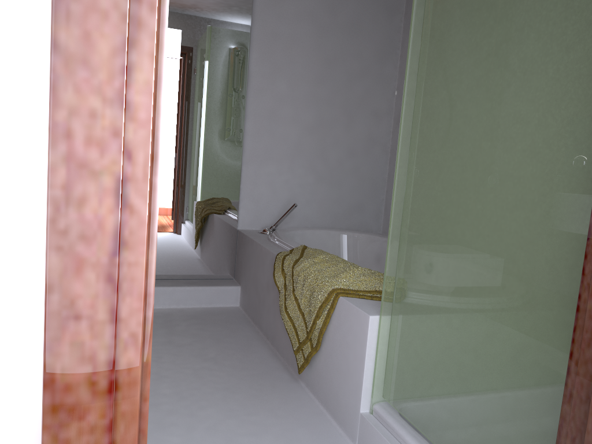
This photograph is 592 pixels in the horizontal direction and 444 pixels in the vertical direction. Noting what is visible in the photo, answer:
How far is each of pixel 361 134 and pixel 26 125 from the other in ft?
10.3

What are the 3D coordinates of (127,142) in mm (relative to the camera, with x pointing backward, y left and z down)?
(-434, 143, -67)

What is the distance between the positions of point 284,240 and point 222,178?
0.68 metres

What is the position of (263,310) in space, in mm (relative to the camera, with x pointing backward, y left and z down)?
(-2691, 171, 463)

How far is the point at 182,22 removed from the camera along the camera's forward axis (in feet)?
9.71

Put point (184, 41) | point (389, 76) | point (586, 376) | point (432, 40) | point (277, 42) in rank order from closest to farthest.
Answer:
point (586, 376) → point (432, 40) → point (184, 41) → point (277, 42) → point (389, 76)

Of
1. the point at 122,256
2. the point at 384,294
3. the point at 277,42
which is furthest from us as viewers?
the point at 277,42

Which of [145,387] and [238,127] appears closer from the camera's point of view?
[145,387]

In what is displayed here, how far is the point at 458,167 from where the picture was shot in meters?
1.34

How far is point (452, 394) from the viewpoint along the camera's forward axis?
1329 mm

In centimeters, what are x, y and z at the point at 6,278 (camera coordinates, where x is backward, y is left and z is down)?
(-46, 26, 5)

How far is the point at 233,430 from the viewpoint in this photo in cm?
173

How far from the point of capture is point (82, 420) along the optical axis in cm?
45

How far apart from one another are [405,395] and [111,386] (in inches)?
48.9

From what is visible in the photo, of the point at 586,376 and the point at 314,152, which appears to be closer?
the point at 586,376

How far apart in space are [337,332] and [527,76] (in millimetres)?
1077

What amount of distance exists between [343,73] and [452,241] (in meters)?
2.26

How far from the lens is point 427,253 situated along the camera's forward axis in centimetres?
145

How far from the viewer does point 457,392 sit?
4.31 feet

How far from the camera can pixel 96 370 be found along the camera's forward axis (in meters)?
0.45

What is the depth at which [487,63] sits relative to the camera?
1250mm

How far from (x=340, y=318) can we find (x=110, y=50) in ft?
4.99
